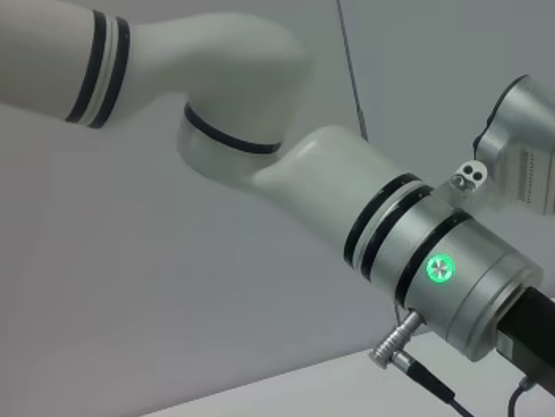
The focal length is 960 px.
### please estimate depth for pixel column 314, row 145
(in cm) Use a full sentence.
Relative to the camera, pixel column 314, row 145 sits at a depth of 53.1 centimetres.

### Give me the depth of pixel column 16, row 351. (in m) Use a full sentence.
Looking through the camera, pixel column 16, row 351 is about 0.845 metres away.

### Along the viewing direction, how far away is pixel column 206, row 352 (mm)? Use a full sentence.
The camera sees pixel column 206, row 352 at a depth of 885 millimetres.

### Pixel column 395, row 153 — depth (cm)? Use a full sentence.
The range from the camera to pixel column 395, row 153 is 91.8 centimetres.

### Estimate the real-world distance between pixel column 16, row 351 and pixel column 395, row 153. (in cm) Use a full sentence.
As the crow flies, pixel column 16, row 351 to pixel column 395, row 153 is 38.2 centimetres.

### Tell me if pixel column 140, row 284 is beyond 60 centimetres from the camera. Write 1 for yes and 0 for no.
1

